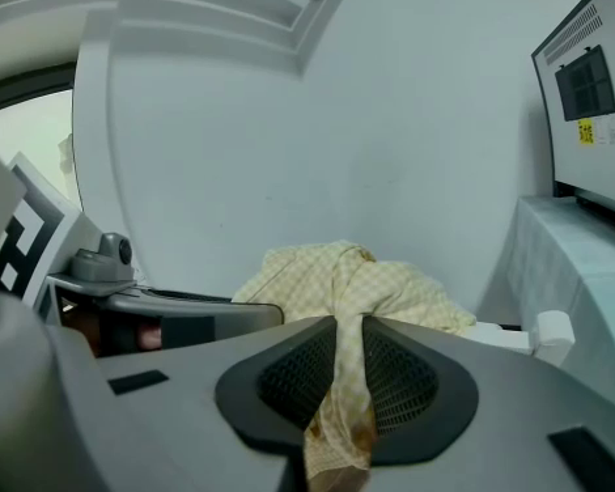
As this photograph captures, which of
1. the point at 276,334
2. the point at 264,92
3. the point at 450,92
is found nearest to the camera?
the point at 276,334

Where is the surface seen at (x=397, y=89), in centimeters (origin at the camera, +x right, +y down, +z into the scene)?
(34.9, -65.4, 61.2)

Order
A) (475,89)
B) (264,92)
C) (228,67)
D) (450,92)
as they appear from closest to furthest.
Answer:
(475,89), (450,92), (228,67), (264,92)

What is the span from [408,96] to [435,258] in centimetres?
73.7

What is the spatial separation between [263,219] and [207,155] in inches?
13.28

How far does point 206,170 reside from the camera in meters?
0.686

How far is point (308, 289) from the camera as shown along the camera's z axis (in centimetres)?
12.8

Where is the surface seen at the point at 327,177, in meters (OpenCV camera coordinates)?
(0.104, -0.378, 1.044)

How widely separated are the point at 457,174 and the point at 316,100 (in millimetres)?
820

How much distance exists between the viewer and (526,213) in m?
0.371

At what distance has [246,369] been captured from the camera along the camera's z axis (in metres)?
0.062

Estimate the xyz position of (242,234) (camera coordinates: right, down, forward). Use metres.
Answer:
(-0.258, -0.041, 0.792)

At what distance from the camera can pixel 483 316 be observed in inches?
27.89

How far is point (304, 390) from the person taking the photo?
0.079 meters

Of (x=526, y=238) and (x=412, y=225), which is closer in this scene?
(x=526, y=238)

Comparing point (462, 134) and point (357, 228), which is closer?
point (462, 134)

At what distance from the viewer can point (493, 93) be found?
1.209 feet

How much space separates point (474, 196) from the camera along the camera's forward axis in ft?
1.891

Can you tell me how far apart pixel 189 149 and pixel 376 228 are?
34.92 inches

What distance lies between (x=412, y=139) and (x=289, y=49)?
931 mm

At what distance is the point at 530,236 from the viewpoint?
1.122ft

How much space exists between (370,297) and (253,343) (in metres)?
0.066
